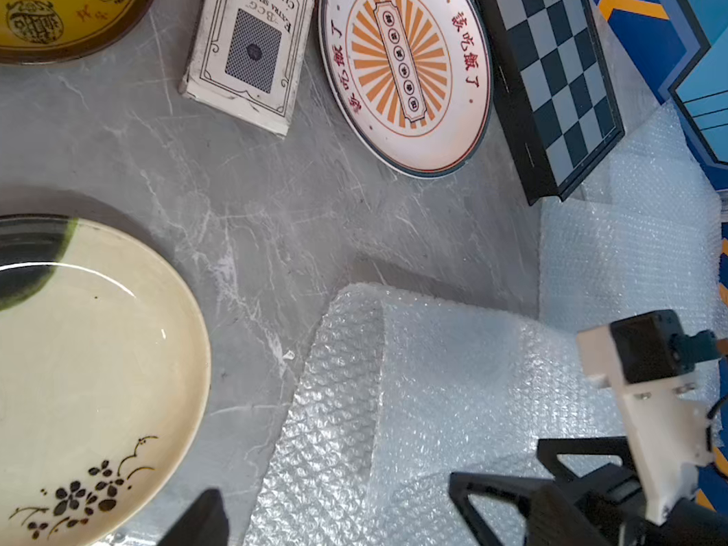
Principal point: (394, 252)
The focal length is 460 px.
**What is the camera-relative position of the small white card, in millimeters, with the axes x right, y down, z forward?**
(-79, -111, 273)

